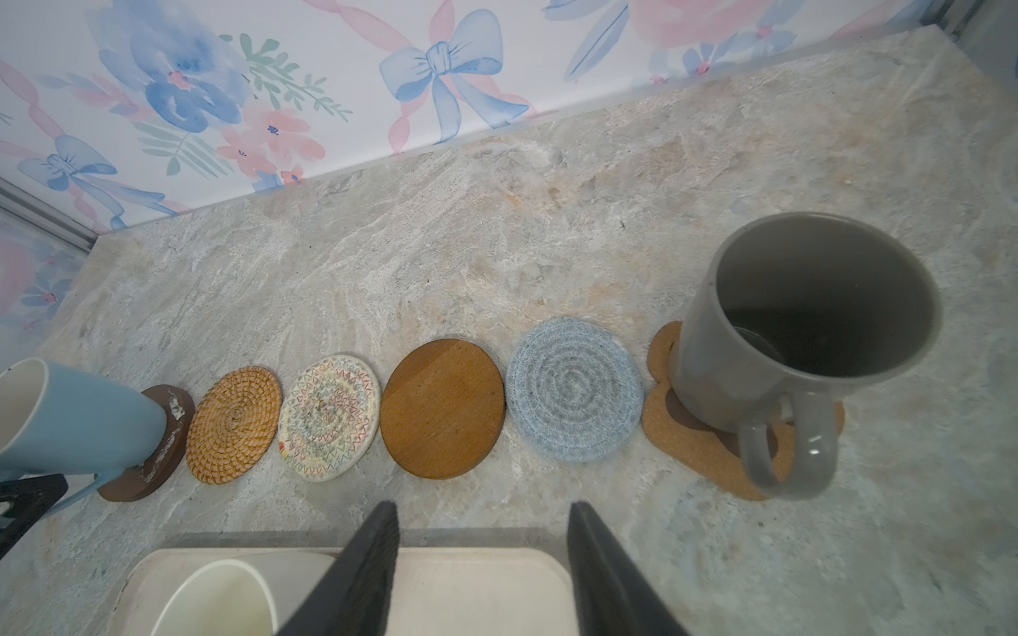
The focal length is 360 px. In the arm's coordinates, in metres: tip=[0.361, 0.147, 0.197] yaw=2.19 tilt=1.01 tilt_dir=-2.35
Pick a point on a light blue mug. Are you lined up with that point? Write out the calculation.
Light blue mug: pixel (82, 424)
Going straight down, the gripper lands at: (549, 528)
Gap right in the picture ~ -0.366 m
Gap up in the picture ~ 0.074 m
Picture right, in the arm's axes = (cos(yaw), sin(yaw)) = (cos(2.19), sin(2.19)) = (-0.580, 0.814)
Picture up, in the arm's axes = (-sin(yaw), cos(yaw)) = (-0.814, -0.580)
Move = gap right * picture right + gap up * picture up = -0.366 * (-0.580, 0.814) + 0.074 * (-0.814, -0.580) = (0.152, -0.341) m
Target = tip + move = (0.361, 0.147) + (0.152, -0.341) = (0.513, -0.194) m
Distance to move = sqrt(0.152**2 + (-0.341)**2) = 0.373 m
Lined up (within 0.02 m)? 0.373 >= 0.02, so no
